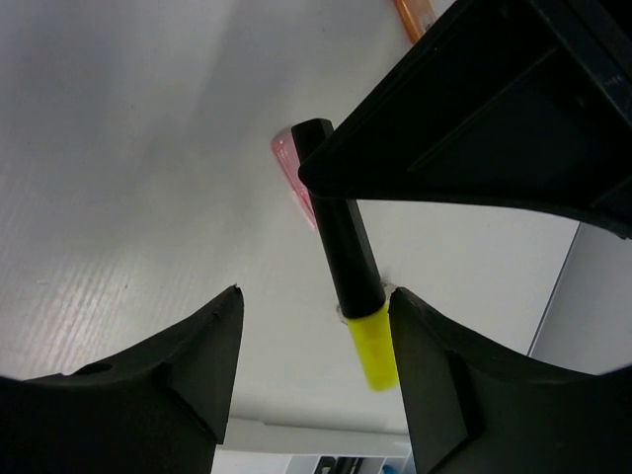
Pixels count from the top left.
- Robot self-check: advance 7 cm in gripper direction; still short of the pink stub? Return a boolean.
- true
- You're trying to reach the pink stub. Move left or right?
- left
